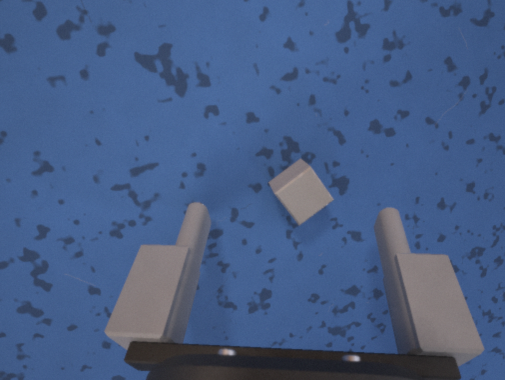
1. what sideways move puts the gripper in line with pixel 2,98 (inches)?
4.7 in left to line up with pixel 2,98.
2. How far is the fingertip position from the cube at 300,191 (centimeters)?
It's 1.3 cm.
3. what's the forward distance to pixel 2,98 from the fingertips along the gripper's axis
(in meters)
Roughly 0.019 m ahead of the tips.
